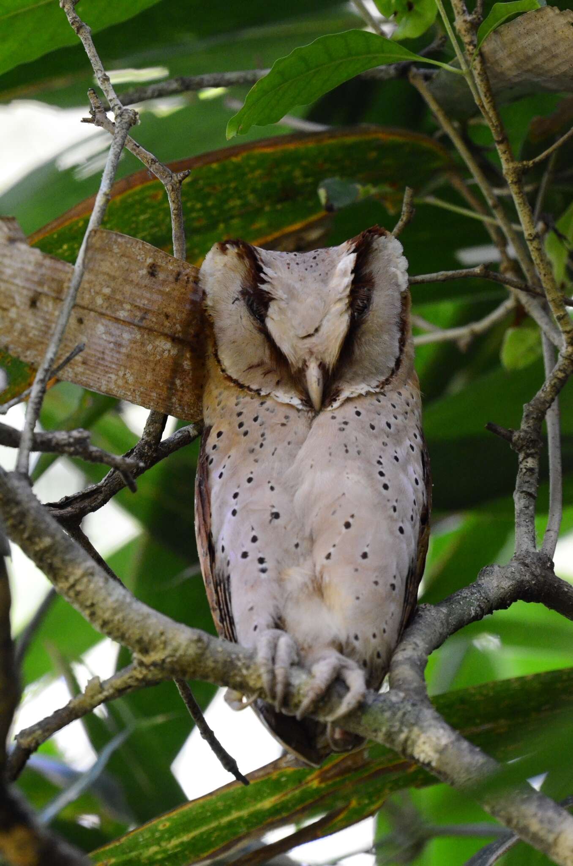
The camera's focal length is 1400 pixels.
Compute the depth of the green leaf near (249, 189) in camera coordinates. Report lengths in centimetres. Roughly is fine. It's about 84 centimetres away.
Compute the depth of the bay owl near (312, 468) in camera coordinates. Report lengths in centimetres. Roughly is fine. It's about 63 centimetres away.
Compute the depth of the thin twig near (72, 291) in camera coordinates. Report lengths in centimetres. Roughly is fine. It's about 54 centimetres away.
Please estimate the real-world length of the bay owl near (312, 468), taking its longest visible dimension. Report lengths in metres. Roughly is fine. 0.23 metres, roughly.
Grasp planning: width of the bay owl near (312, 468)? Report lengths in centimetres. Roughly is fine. About 10 centimetres, judging by the image.
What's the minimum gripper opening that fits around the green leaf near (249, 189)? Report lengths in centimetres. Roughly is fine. roughly 6 centimetres
